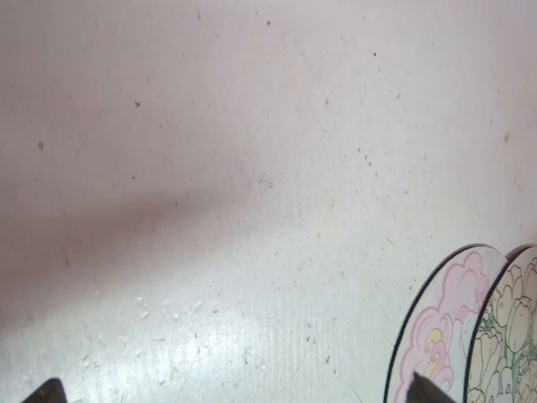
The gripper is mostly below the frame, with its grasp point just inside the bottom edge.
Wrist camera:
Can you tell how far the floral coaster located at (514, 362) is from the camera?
296 millimetres
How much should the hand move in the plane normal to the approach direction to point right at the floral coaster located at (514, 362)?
Right 244 millimetres / down 159 millimetres
